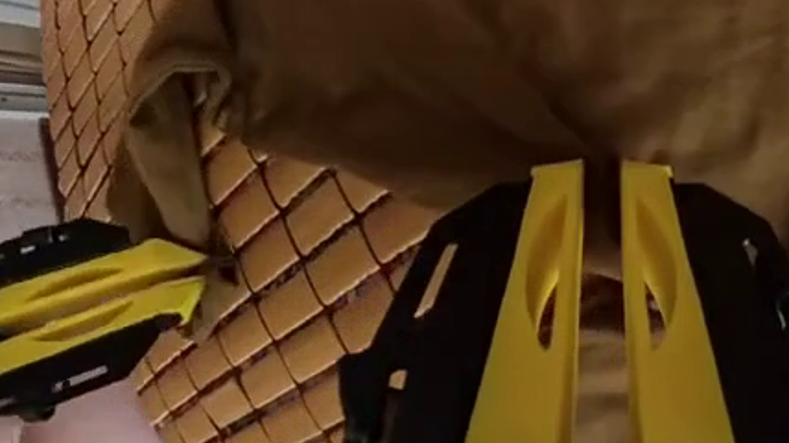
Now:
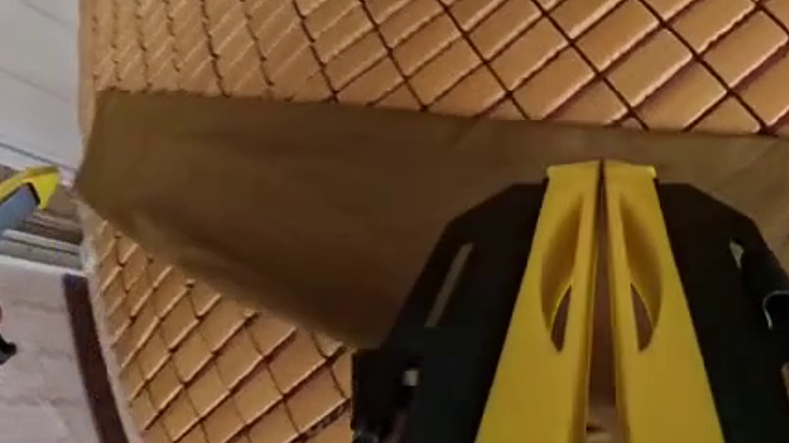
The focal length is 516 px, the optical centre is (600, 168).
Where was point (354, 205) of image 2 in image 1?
[317, 28]
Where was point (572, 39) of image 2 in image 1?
out of view
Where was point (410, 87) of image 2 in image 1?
out of view
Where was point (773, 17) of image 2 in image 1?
out of view
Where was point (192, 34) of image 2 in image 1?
out of view
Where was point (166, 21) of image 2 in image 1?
out of view
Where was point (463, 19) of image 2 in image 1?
out of view
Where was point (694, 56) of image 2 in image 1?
out of view
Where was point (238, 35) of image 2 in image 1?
out of view
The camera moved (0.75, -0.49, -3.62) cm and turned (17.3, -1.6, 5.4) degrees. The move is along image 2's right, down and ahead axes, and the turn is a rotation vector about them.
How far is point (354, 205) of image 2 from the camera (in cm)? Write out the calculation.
In image 1: (317, 28)
Lens distortion: too large to triangulate
Depth by eye ≈ 23.2 cm
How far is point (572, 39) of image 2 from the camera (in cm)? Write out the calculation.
In image 1: out of view, so can't triangulate
Depth by eye ≈ 23.2 cm
